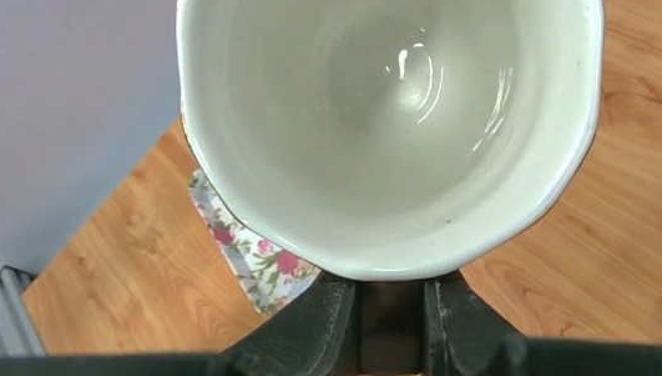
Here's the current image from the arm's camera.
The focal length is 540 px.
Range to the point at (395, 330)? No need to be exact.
0.12 m
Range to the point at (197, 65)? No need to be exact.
0.11 m
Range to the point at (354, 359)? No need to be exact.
0.10 m
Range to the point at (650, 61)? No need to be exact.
0.42 m
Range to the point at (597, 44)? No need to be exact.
0.09 m
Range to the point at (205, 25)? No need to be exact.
0.11 m
